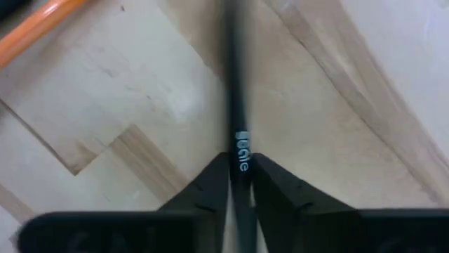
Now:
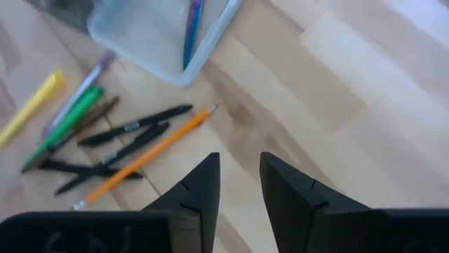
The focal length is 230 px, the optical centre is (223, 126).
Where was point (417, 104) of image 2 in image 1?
out of view
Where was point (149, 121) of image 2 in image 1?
out of view
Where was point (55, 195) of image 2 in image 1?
out of view
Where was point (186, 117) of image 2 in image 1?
out of view
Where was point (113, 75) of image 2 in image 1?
out of view
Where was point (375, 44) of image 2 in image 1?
out of view
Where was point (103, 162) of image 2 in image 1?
out of view
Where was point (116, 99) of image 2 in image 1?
out of view
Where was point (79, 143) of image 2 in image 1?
out of view
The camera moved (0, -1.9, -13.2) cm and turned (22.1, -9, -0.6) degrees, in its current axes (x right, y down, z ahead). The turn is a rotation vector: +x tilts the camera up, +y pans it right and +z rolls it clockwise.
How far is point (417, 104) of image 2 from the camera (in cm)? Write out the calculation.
In image 1: out of view, so can't triangulate
Depth ≈ 21.0 cm
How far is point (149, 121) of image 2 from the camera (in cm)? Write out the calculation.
In image 1: out of view, so can't triangulate
Depth ≈ 25.2 cm
